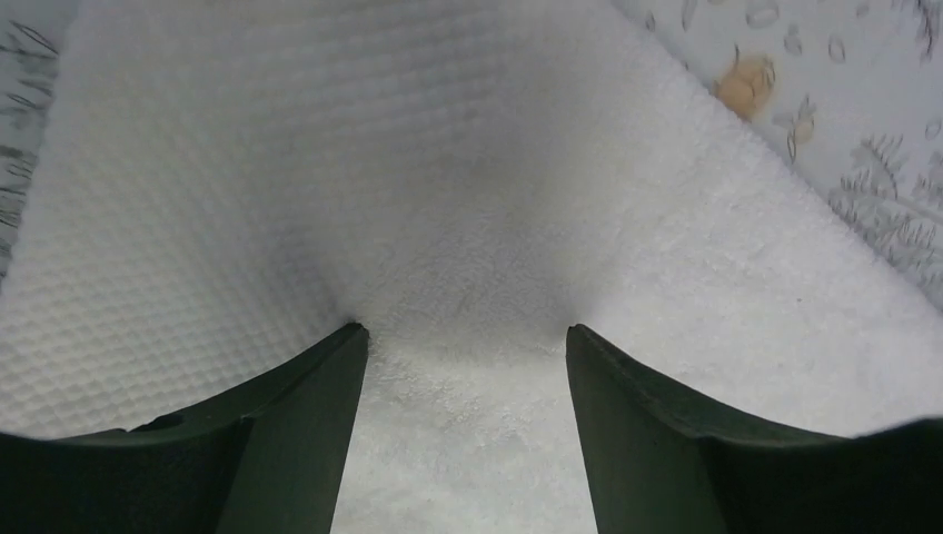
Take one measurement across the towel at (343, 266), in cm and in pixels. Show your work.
True size ≈ 29.0 cm
Edges: (11, 266), (886, 266)
Size in the image = 886 − 11 = 875 px
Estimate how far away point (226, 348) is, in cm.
14.3
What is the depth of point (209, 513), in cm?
6.3
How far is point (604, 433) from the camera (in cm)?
10.8
